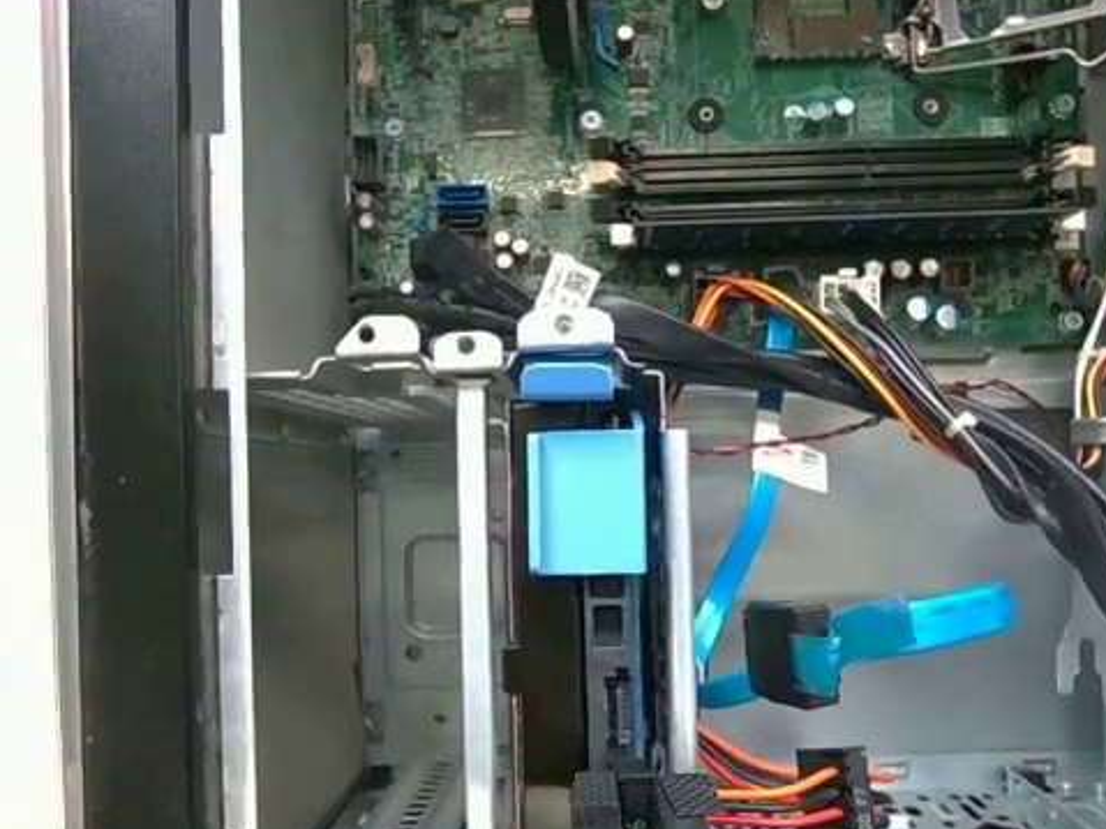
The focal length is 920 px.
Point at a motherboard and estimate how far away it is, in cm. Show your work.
Location: (654, 88)
Endpoints: (354, 125), (1081, 125)
Size in the image = 1081 − 354 = 727 px
Real size ≈ 24.3 cm
Depth = focal length × real size / size in the image = 920 × 24.3 / 727 = 30.8 cm
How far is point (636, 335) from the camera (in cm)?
23.9
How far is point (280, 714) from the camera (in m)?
0.23
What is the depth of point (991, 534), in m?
0.32
